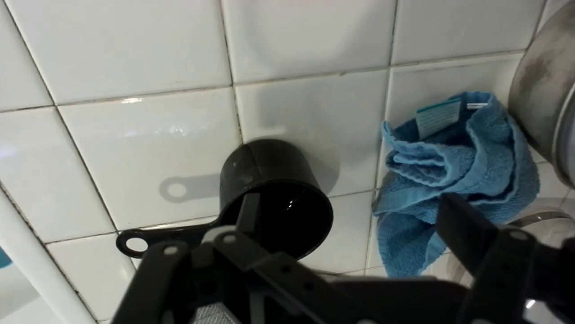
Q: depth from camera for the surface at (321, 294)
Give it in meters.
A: Somewhere near 0.081 m.
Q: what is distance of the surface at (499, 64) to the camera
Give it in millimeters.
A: It's roughly 248 mm from the lens.
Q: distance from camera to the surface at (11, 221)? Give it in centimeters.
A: Looks like 24.4 cm.
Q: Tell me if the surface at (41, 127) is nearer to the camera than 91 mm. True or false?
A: False
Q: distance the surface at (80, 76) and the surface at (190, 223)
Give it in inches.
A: Roughly 5.3 in in a straight line.
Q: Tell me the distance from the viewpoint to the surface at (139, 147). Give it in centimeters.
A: Estimated at 23.1 cm.
